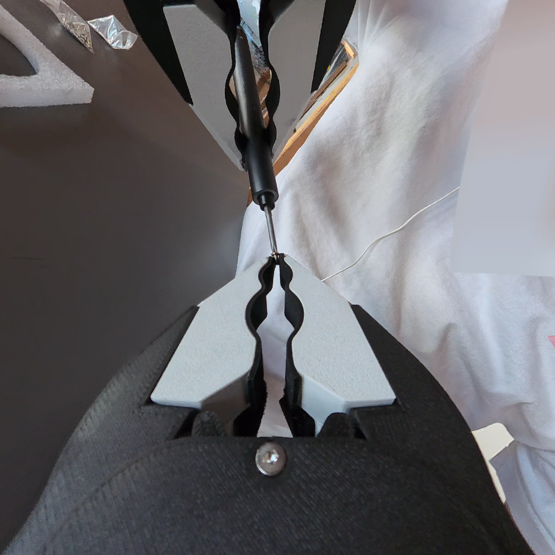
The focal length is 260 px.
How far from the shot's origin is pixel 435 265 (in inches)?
7.71

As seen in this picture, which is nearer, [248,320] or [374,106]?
[248,320]

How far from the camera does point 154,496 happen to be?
4.5 cm

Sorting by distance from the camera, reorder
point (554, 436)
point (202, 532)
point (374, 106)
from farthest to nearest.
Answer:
1. point (374, 106)
2. point (554, 436)
3. point (202, 532)

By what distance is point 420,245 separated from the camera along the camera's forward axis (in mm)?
201

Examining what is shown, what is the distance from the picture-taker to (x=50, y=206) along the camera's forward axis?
162mm

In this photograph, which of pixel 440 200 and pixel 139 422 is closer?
pixel 139 422

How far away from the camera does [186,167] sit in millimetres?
302

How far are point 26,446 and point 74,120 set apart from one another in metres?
0.240

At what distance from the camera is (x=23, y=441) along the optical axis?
0.102 metres

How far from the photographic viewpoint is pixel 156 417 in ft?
0.199

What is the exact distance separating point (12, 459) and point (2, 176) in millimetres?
152

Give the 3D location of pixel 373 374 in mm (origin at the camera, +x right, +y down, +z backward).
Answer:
(27, 27, -70)

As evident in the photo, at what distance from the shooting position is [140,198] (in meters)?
0.222

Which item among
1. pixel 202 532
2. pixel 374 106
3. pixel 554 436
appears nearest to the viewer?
pixel 202 532

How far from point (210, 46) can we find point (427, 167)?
0.172m

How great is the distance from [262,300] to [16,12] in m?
0.369

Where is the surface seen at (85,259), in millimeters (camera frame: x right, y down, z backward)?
(-120, -11, -160)

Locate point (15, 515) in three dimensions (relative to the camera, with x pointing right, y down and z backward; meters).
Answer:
(-0.094, 0.086, -0.091)

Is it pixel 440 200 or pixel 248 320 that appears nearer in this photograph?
pixel 248 320

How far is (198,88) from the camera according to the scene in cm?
13.1

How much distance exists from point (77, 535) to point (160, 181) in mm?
266

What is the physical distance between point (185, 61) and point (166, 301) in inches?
5.48
